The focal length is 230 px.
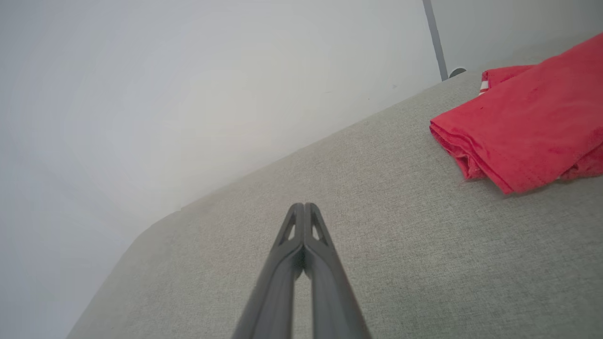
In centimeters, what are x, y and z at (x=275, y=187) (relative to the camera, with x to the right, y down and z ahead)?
(-4.0, 3.0, 38.2)

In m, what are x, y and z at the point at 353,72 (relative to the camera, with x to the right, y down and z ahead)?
(0.129, -0.235, 0.560)

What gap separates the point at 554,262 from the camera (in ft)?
0.455

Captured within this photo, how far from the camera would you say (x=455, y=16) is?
0.480 metres

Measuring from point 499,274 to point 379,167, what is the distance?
0.155m

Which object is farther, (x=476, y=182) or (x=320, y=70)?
(x=320, y=70)

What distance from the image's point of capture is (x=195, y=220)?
473 millimetres

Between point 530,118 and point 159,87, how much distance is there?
649mm

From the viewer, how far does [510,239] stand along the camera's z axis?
0.160m

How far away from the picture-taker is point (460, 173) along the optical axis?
0.721 feet

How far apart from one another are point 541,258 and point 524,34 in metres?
0.603

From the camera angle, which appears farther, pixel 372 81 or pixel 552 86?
pixel 372 81

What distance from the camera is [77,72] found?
495 mm

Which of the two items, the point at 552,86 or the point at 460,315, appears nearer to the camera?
the point at 460,315

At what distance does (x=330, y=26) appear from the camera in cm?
50.5

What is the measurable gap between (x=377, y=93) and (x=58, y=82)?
75.7cm

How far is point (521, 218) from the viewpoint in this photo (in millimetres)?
165

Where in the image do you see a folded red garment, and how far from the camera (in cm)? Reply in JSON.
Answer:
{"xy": [527, 127], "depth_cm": 18.5}
